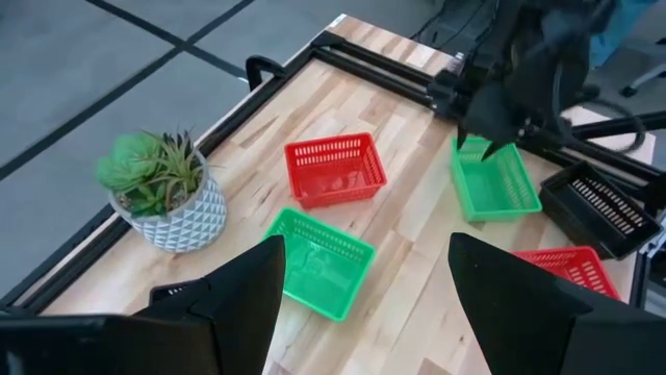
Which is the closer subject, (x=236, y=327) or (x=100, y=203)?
(x=236, y=327)

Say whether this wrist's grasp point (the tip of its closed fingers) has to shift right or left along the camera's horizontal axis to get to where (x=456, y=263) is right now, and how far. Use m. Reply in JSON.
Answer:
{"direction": "right", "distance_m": 0.026}

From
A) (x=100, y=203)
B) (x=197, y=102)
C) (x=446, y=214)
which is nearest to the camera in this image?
(x=446, y=214)

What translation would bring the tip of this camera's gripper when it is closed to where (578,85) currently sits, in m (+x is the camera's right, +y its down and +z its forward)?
(0.219, -0.119, 0.206)

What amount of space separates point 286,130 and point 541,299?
0.64m

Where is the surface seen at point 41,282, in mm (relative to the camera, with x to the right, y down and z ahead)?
(-436, 135, 493)

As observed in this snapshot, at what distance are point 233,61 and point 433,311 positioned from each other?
82.46 inches

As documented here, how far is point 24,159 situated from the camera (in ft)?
5.54

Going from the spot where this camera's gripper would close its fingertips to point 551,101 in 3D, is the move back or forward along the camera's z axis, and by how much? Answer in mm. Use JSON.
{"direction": "forward", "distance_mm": 218}

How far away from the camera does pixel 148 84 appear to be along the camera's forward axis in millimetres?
2006

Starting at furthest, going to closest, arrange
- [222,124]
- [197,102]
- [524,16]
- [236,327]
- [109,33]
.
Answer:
[109,33]
[197,102]
[222,124]
[524,16]
[236,327]

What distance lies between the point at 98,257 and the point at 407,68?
701 millimetres

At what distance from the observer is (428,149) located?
661mm

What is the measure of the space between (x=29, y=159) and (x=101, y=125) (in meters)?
0.36

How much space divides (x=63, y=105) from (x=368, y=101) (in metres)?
2.01

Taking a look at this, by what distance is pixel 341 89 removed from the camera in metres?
0.75

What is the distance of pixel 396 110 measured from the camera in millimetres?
716

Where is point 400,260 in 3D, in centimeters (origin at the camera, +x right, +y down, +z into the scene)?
(10.2, 11.1, 53.8)

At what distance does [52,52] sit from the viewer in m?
2.13

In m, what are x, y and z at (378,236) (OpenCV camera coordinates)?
(0.070, 0.076, 0.560)

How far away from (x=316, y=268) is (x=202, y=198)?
0.20 metres

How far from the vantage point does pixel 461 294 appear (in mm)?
99

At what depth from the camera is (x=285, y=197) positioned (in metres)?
0.59

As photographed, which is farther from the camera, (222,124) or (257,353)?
(222,124)

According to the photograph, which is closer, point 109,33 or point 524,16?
point 524,16

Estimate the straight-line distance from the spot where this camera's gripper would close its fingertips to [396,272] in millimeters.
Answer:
440

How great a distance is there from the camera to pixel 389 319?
0.49 meters
